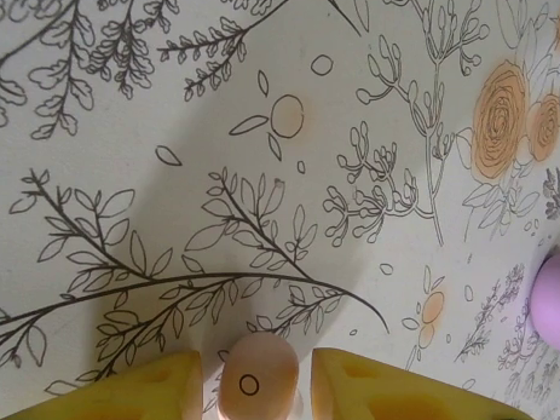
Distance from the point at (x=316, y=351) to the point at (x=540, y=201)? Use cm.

15.1 cm

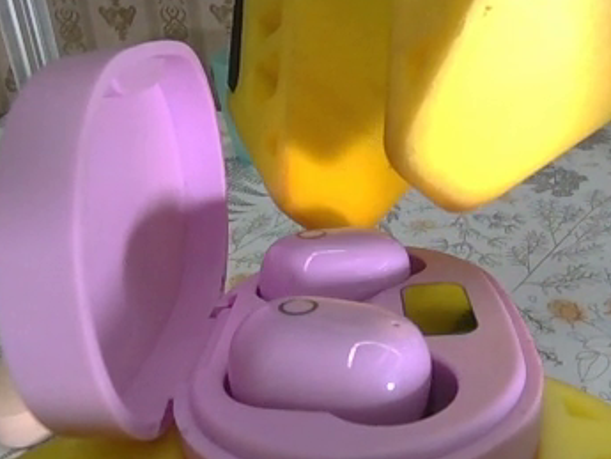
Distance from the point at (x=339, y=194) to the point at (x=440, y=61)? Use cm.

3.7 cm

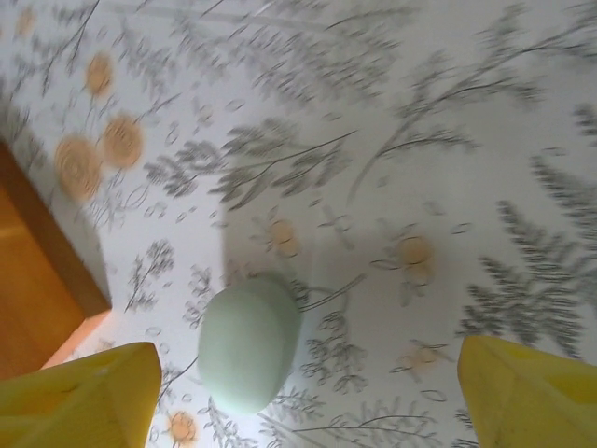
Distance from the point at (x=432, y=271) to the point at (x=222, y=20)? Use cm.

14.2 cm

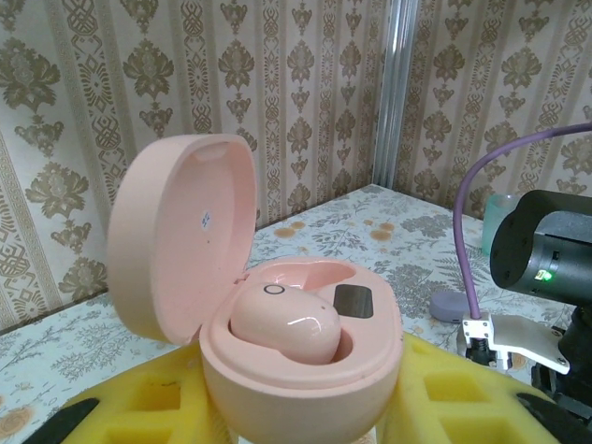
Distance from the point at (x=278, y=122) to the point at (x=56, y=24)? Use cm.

35.8 cm

